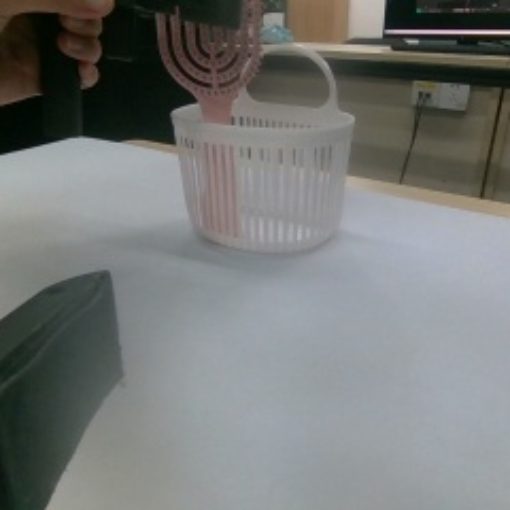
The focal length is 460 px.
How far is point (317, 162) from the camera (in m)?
0.317
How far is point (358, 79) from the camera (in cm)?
151.3
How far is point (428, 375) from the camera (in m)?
0.231
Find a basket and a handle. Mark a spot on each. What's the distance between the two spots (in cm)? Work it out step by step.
Basket: pixel (262, 164), depth ≈ 30.6 cm
Handle: pixel (58, 71), depth ≈ 29.1 cm
Difference in the image plane ≈ 14.1 cm
Depth difference = 30.6 - 29.1 = 1.5 cm
Distance = √(difference in the image plane² + depth difference²) = √(14.1² + 1.5²) = 14.2 cm
